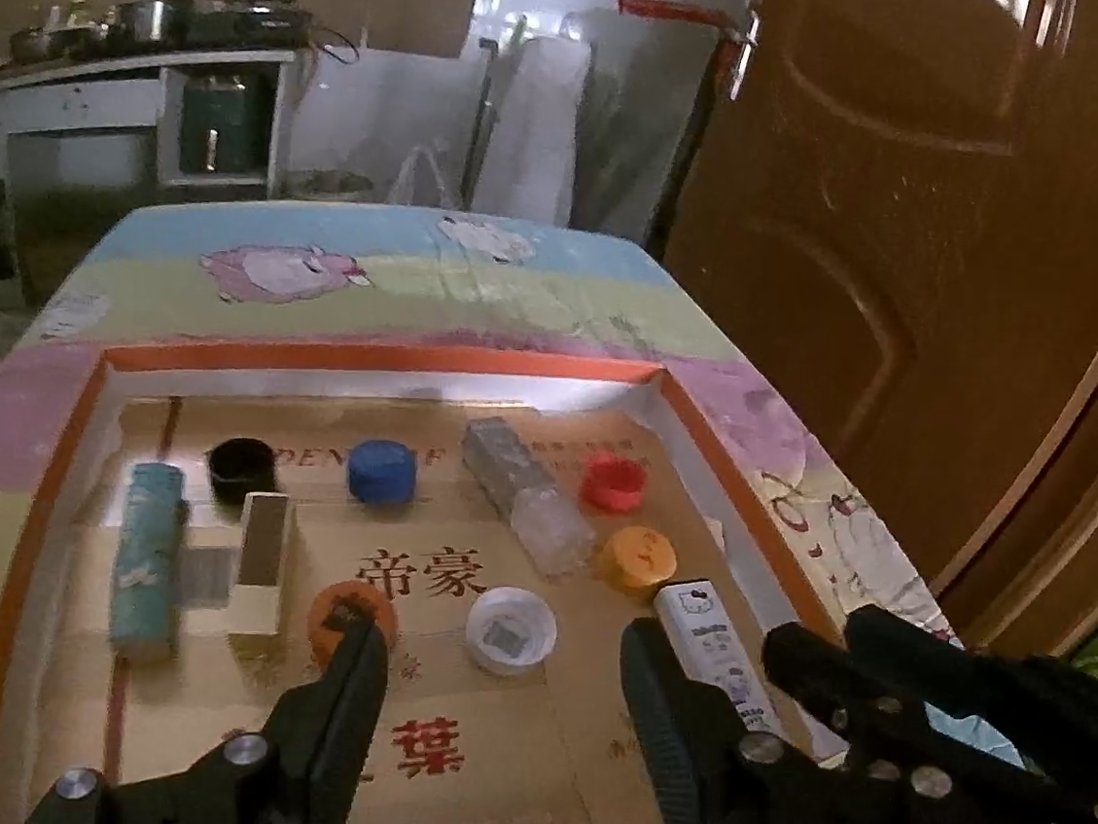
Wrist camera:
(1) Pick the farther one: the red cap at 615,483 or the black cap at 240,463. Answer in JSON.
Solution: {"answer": "red cap"}
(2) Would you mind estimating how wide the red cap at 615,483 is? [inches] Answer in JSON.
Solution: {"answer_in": 1.1}
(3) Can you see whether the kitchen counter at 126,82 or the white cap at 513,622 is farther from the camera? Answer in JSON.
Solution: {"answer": "kitchen counter"}
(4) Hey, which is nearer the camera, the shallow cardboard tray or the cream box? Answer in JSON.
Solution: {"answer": "cream box"}
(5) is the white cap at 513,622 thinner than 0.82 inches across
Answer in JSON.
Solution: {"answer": false}
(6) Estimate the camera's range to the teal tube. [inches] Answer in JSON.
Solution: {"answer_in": 7.1}
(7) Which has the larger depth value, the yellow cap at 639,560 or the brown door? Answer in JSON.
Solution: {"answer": "brown door"}
